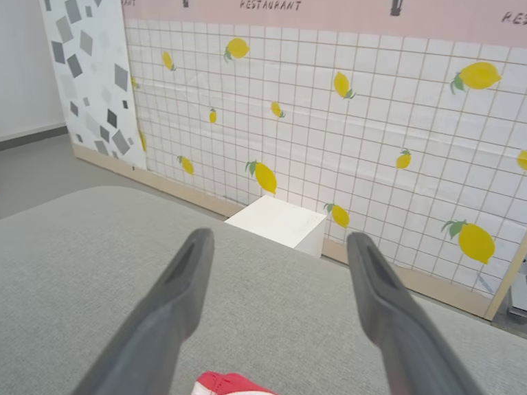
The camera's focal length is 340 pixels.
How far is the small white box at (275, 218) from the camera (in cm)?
98.4
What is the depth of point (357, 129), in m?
0.83
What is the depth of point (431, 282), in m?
0.88
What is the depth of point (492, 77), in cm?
64.8
